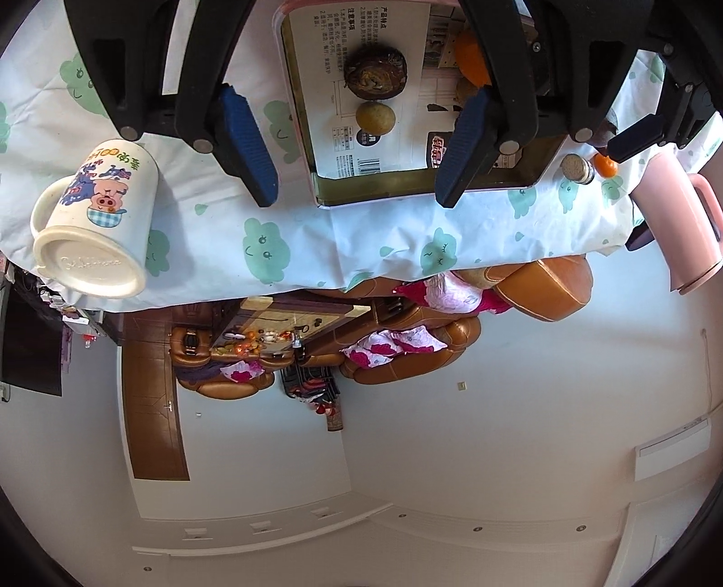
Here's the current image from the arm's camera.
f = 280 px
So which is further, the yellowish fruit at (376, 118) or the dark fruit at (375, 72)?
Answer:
the yellowish fruit
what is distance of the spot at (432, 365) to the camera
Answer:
around 2.73 metres
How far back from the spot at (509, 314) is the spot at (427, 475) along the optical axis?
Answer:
around 0.42 metres
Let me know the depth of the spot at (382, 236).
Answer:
around 0.26 metres
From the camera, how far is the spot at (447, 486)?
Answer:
around 2.46 metres
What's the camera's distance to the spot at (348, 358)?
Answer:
around 3.42 metres
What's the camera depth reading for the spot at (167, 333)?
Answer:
around 2.97 metres
